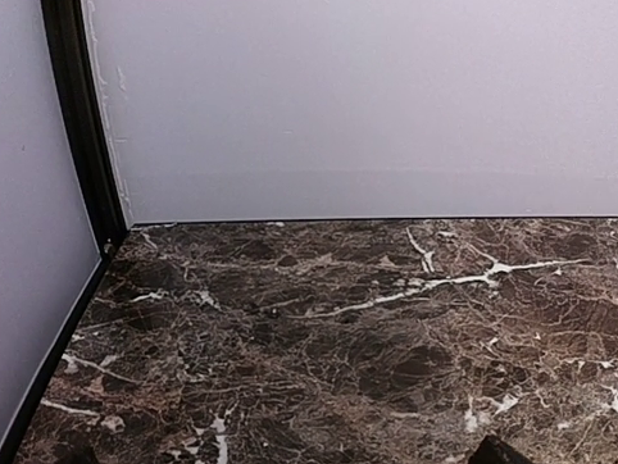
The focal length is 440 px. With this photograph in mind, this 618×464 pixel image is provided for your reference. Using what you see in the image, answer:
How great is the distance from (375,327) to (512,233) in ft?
0.65

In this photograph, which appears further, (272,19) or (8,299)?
(272,19)

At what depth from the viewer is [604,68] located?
14.99 inches

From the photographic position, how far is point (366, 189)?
18.01 inches

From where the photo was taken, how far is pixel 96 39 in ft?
1.20

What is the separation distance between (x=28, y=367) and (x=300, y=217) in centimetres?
30.9

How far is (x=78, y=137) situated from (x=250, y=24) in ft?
0.67

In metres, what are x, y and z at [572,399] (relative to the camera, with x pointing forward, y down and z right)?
(0.242, 0.109, 0.177)

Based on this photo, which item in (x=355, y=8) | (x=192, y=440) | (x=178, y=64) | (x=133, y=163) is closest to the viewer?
(x=192, y=440)

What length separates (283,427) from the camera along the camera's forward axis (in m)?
0.24

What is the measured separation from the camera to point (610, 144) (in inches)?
16.74

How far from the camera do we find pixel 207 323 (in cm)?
31.5

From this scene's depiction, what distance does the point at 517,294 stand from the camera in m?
0.34

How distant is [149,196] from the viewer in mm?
457

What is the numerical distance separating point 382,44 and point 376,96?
0.05 meters

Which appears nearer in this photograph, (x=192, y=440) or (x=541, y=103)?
(x=192, y=440)

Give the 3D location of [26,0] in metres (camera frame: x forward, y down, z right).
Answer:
(0.296, -0.208, -0.246)

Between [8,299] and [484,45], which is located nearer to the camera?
[8,299]

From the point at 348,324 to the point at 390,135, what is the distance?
0.20 m

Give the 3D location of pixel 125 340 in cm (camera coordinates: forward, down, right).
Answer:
(29.8, 8.0, -13.5)

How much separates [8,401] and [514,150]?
0.53 m

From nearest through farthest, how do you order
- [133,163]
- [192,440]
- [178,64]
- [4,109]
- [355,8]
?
[192,440] < [4,109] < [355,8] < [178,64] < [133,163]

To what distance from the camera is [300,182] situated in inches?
17.79
